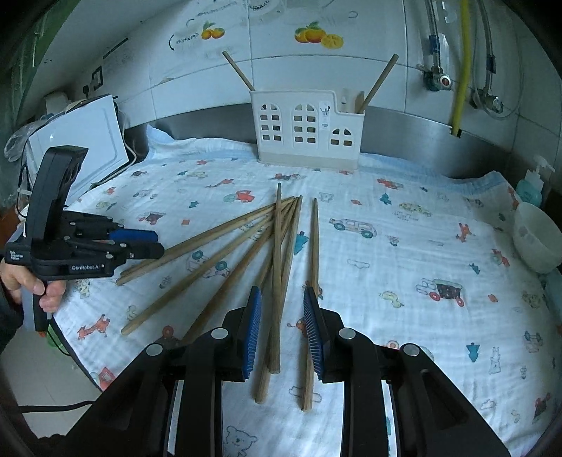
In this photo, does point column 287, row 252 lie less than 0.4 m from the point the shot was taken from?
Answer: Yes
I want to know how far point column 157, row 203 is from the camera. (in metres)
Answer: It's 0.312 m away.
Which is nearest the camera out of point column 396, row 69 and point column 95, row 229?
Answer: The closer one is point column 95, row 229.
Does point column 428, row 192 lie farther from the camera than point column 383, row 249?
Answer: Yes
